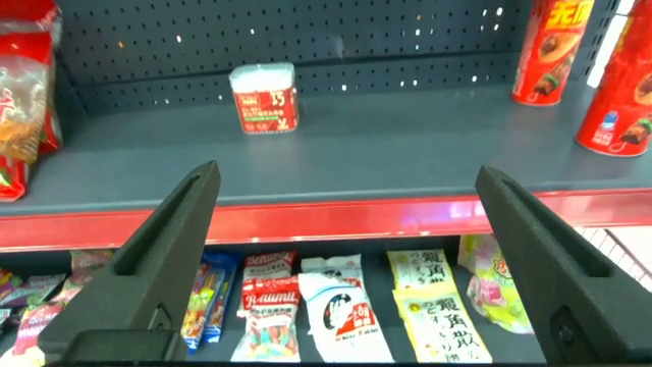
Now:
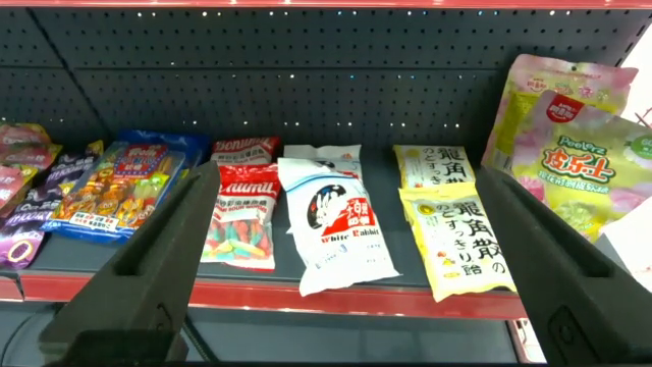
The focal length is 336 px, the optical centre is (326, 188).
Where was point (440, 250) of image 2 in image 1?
[427, 342]
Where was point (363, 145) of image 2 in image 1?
[362, 253]
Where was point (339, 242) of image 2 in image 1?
[349, 340]
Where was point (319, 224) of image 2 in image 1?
[332, 326]
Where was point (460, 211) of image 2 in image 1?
[441, 307]
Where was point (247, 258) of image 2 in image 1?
[278, 357]
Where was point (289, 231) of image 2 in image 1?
[310, 333]
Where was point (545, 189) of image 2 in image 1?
[500, 288]
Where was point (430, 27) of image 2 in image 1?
hidden
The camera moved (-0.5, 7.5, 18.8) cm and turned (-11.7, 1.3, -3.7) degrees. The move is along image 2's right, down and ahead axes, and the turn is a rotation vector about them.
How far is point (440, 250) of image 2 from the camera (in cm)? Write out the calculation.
Match in image 1: (427, 342)
Lens distortion: small
Corrected for the turn = (427, 342) rotated by (11.7, -1.3, 3.7) degrees = (405, 270)
Parallax in x = 405 − 440 = -35 px
Pixels from centre = 405 − 326 = 79 px
Depth = (focal length × move right − pixels from centre × move ahead) ÷ parallax = (336 × (-0.5) − 79 × 18.8) ÷ (-35) = (-168 − 1485.2) ÷ (-35) = -1653.2 ÷ (-35) = 47.2 cm
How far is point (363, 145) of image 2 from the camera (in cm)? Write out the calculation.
Match in image 1: (362, 253)
Lens distortion: small
Corrected for the turn = (362, 253) rotated by (11.7, -1.3, 3.7) degrees = (352, 185)
Parallax in y = 185 − 145 = 40 px
Pixels from centre = 185 − 188 = -3 px
Depth = (focal length × move down − pixels from centre × move ahead) ÷ parallax = (336 × 7.5 − (-3) × 18.8) ÷ 40 = (2520 − (-56.4)) ÷ 40 = 2576.4 ÷ 40 = 64.4 cm
